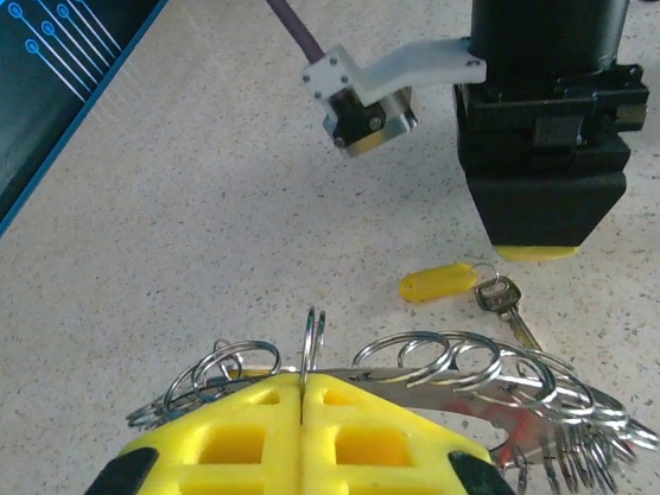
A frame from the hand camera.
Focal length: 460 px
Judging from the image, the yellow key at column 450, row 279 is about 4.9 cm long.
Looking through the camera, the yellow key at column 450, row 279 is about 29.2 cm away.
Looking through the camera, the thin blue strip at column 49, row 160 is about 60.0 cm away.
Between the thin blue strip at column 49, row 160 and the yellow key at column 450, row 279, the distance is 53.5 cm.
